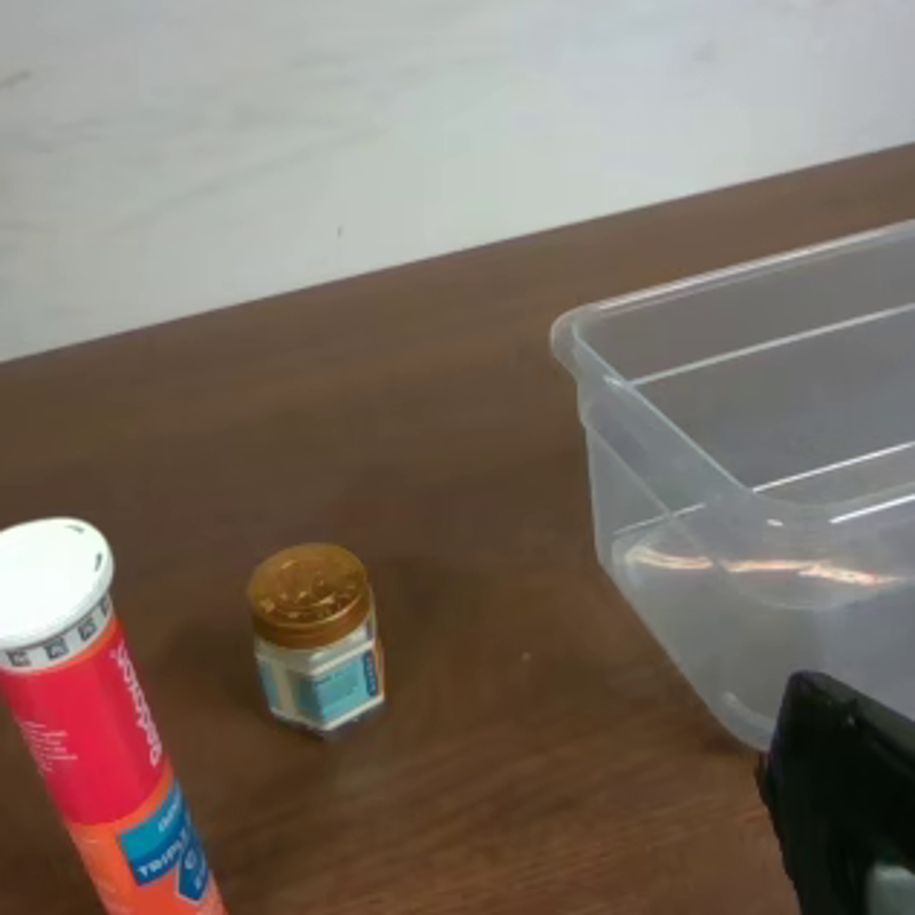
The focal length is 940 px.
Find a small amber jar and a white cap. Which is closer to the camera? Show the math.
Small amber jar: pixel (307, 593), depth ≈ 29.2 cm
White cap: pixel (30, 578), depth ≈ 17.8 cm
Compare the depths: 17.8 < 29.2
Closer: white cap
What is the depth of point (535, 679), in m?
0.314
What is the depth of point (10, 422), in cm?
53.8
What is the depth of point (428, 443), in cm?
44.9
